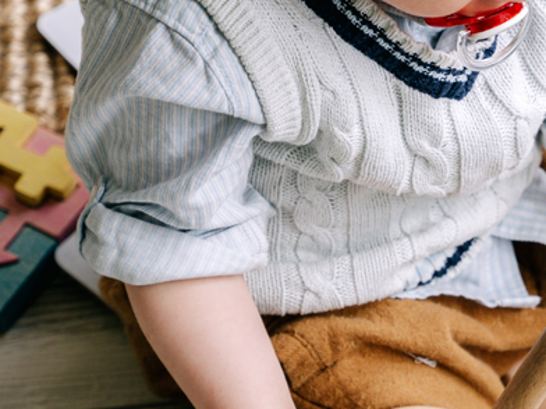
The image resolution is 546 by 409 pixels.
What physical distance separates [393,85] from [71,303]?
1.15 ft

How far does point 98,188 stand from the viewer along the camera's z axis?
23.5 inches

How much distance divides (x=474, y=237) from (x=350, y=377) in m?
0.11

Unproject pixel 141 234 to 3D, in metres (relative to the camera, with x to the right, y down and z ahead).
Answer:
(-0.06, 0.01, 0.57)

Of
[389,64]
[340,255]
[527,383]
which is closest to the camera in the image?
[527,383]

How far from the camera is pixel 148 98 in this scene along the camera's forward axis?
0.54m

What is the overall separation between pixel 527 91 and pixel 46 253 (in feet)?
1.19

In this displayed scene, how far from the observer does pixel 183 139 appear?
21.9 inches

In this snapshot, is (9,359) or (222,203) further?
(9,359)

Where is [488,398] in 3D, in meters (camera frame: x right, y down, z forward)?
(0.12, 0.11, 0.69)

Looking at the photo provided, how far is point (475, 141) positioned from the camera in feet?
1.97

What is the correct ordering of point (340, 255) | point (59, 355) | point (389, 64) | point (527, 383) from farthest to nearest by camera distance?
point (59, 355) > point (340, 255) > point (389, 64) > point (527, 383)

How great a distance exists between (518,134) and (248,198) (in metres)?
0.14

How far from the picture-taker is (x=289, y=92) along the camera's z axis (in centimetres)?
55

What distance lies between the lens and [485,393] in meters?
0.69

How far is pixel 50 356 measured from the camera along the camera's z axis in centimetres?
83

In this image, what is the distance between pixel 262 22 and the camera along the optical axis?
21.3 inches

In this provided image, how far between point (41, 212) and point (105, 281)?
0.37 ft

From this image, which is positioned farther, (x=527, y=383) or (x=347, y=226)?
(x=347, y=226)

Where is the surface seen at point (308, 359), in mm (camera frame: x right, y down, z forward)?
(19, 81, 666)

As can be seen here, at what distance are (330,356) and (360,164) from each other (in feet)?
0.41

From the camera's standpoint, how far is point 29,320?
0.84m
